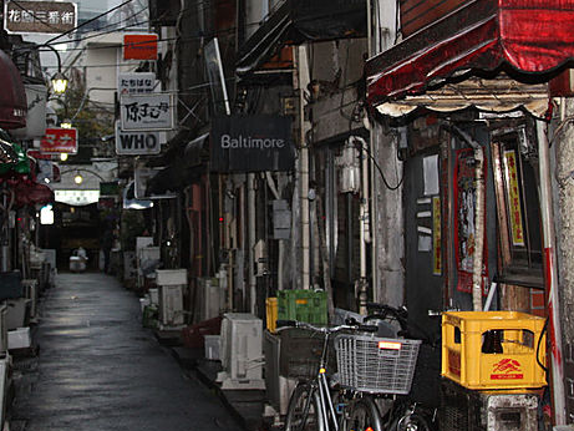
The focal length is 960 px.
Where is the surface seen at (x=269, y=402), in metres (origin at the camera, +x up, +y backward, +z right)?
(-2.48, -12.91, -0.24)

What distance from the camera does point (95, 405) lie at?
1569cm

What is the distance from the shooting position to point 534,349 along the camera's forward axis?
795 centimetres

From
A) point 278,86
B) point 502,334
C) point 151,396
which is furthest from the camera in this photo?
point 278,86

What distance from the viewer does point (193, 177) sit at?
26.4 m

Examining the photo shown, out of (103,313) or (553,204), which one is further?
(103,313)

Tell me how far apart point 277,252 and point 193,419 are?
5374 mm

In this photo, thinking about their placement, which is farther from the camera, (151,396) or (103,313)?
(103,313)

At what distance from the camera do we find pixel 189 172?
2551 centimetres

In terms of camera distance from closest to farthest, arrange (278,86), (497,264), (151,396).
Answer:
1. (497,264)
2. (151,396)
3. (278,86)

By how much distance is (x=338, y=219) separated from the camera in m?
15.3

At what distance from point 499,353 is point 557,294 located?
0.66 m

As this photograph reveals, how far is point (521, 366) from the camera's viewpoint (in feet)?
26.0

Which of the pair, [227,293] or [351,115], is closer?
[351,115]

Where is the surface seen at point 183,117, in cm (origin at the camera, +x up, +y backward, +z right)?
(320, -3103, -338)

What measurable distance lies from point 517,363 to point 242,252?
1495 centimetres

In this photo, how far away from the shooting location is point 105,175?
56.1 m

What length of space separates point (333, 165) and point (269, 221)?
465cm

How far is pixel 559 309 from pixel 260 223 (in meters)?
13.3

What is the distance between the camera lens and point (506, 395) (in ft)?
25.3

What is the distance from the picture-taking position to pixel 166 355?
21.8m

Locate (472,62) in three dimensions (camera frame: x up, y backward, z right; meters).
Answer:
(0.90, -5.71, 1.09)

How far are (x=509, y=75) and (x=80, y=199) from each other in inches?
1922
